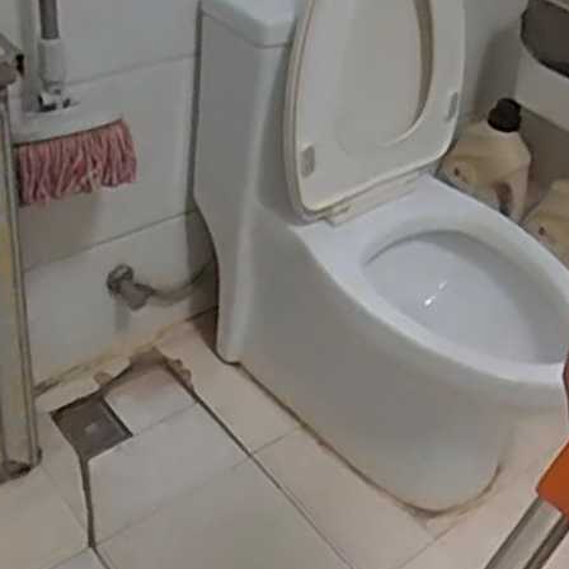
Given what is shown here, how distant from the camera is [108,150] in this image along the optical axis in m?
1.180

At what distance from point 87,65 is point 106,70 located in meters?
0.036

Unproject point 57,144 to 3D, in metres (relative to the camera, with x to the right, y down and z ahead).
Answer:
(-0.304, -0.188, 1.106)

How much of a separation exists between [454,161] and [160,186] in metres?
0.620

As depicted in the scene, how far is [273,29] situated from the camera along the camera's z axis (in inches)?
41.54

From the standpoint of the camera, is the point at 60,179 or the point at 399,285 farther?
the point at 399,285

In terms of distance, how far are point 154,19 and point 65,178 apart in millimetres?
251

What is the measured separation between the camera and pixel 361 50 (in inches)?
42.50

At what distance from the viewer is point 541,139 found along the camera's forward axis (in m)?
1.529

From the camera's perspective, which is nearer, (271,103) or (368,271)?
(271,103)

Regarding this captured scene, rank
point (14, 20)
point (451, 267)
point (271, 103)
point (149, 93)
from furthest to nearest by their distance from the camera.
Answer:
1. point (451, 267)
2. point (149, 93)
3. point (271, 103)
4. point (14, 20)

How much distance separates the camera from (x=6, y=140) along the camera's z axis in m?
1.064

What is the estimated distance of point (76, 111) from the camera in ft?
3.596

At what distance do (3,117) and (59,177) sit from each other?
130 mm

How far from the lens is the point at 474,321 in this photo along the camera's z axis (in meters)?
1.343

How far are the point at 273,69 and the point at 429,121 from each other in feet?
0.931

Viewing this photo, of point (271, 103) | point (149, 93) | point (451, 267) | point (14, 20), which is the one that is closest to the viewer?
point (14, 20)

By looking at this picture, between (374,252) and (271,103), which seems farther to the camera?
(374,252)

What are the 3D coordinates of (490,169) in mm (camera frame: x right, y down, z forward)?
(396, -221, 1584)

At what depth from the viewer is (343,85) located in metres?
1.090

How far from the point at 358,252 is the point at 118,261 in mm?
354

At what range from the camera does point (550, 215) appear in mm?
1539

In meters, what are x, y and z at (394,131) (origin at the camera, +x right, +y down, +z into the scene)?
(0.159, -0.222, 1.195)
